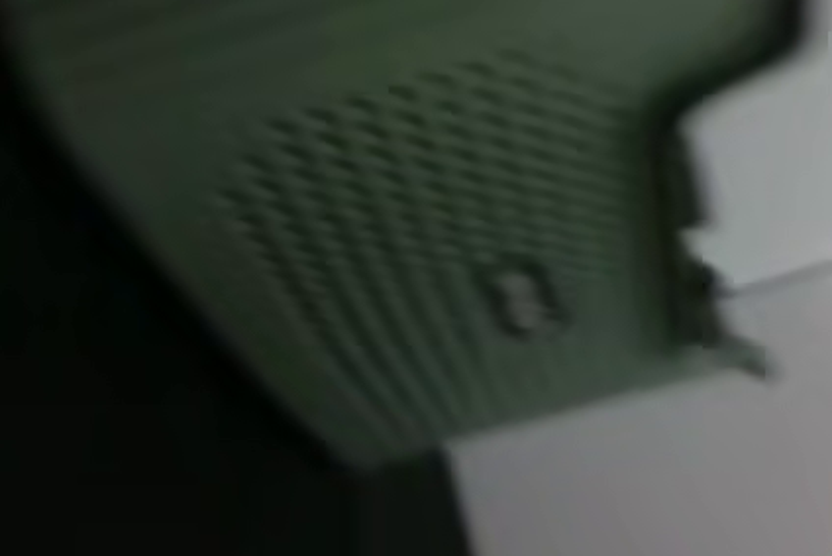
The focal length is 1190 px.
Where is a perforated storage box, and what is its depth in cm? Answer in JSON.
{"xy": [395, 169], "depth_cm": 32.8}
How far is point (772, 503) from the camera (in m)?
0.94
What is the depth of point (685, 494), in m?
0.95
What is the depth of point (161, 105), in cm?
29.3
